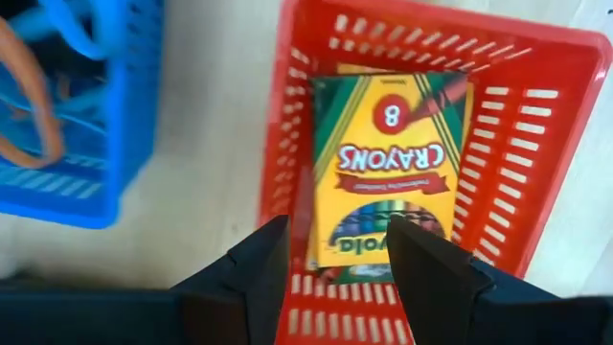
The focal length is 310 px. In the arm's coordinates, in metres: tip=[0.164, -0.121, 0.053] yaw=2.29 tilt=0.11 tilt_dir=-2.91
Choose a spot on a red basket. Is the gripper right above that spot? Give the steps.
Red basket: pixel (534, 65)
Where the gripper would land: (325, 193)
Gap right in the picture ≈ 0.080 m
Gap up in the picture ≈ 0.058 m
Picture right, in the arm's axes = (cos(yaw), sin(yaw)) = (cos(2.29), sin(2.29)) = (-0.659, 0.752)
Picture up, in the arm's axes = (-sin(yaw), cos(yaw)) = (-0.752, -0.659)
Move = gap right * picture right + gap up * picture up = 0.080 * (-0.659, 0.752) + 0.058 * (-0.752, -0.659) = (-0.096, 0.022) m
Goal = tip + move = (0.164, -0.121) + (-0.096, 0.022) = (0.068, -0.099) m
Length of the move = sqrt((-0.096)^2 + 0.022^2) = 0.098 m
Lined up (within 0.02 m)? 0.098 >= 0.02, so no
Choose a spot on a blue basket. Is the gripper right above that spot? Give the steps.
Blue basket: pixel (67, 193)
Where the gripper would land: (325, 193)
Gap right in the picture ≈ -0.111 m
Gap up in the picture ≈ 0.007 m
Picture right, in the arm's axes = (cos(yaw), sin(yaw)) = (cos(2.29), sin(2.29)) = (-0.659, 0.752)
Picture up, in the arm's axes = (-sin(yaw), cos(yaw)) = (-0.752, -0.659)
Move = gap right * picture right + gap up * picture up = -0.111 * (-0.659, 0.752) + 0.007 * (-0.752, -0.659) = (0.068, -0.088) m
Goal = tip + move = (0.164, -0.121) + (0.068, -0.088) = (0.232, -0.209) m
Length of the move = sqrt(0.068^2 + (-0.088)^2) = 0.111 m
Lined up (within 0.02 m)? 0.111 >= 0.02, so no
